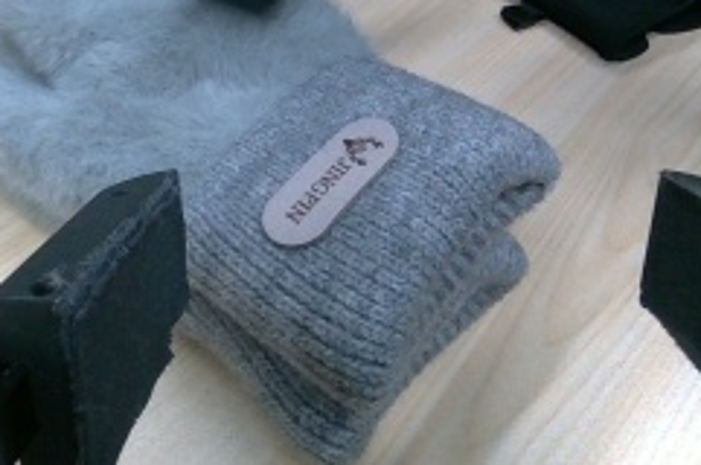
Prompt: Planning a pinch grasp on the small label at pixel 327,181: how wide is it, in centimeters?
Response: Looks like 1.2 cm.

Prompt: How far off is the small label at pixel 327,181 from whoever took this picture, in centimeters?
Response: Looks like 14.5 cm.

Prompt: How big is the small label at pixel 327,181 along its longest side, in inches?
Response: Around 1.5 in, longest side.

